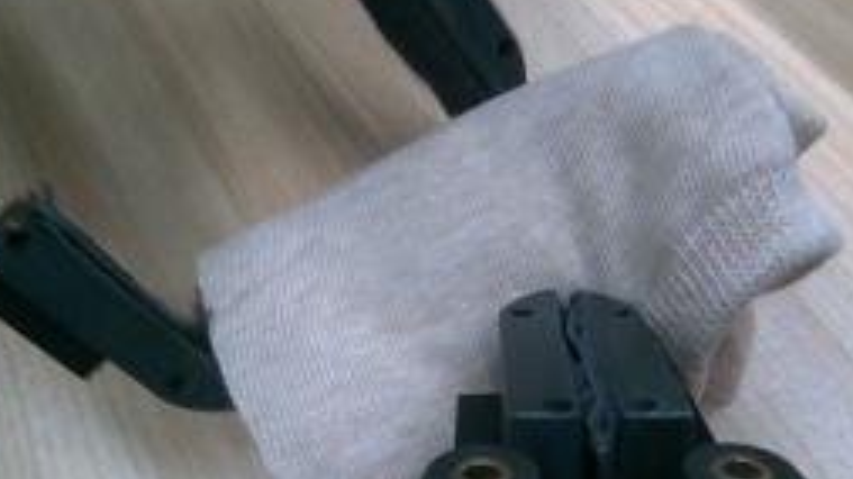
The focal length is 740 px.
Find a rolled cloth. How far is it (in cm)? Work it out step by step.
Pixel: (497, 268)
Opposite edges: (233, 394), (803, 177)
Apparent size = sqrt((803 - 233)^2 + (394 - 177)^2) = 610 px
Physical size: about 7.5 cm
Distance = focal length * physical size / apparent size = 740 * 7.5 / 610 = 9.1 cm
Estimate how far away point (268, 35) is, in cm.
16.2
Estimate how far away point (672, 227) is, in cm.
8.6
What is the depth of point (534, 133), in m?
0.097
